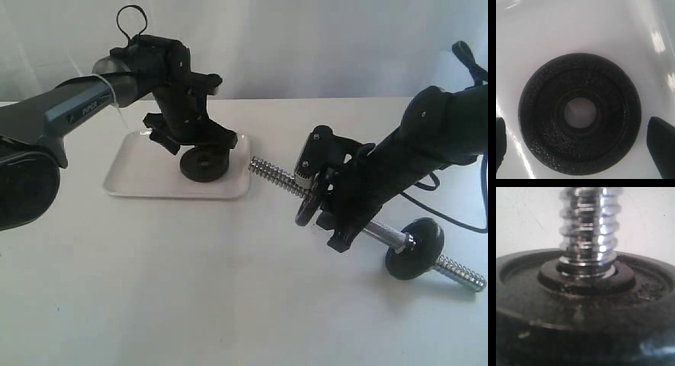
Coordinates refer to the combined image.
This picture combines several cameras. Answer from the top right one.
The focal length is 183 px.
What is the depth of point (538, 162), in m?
0.16
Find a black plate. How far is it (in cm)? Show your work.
Pixel: (580, 113)
Endpoints: (519, 114), (640, 114)
Span in pixels = 640 - 519 = 121 px
Real span: about 9.5 cm
Distance = focal length * real span / span in pixels = 183 * 9.5 / 121 = 14.4 cm
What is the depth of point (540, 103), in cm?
14.3
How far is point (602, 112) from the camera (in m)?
0.14
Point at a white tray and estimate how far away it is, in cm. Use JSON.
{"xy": [530, 44], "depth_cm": 16.1}
